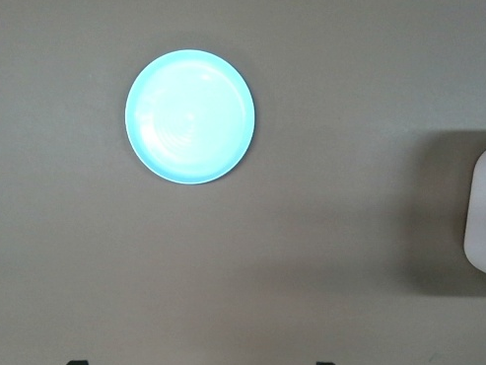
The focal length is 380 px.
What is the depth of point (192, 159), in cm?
56.7
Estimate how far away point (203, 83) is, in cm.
54.6
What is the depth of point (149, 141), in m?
0.560
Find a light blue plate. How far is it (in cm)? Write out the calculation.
Position in the image: (190, 111)
Endpoints: (143, 70), (236, 163)
Apparent size = sqrt((236 - 143)^2 + (163 - 70)^2) = 132 px
Real size: about 18.3 cm
Depth = focal length * real size / apparent size = 380 * 18.3 / 132 = 52.7 cm
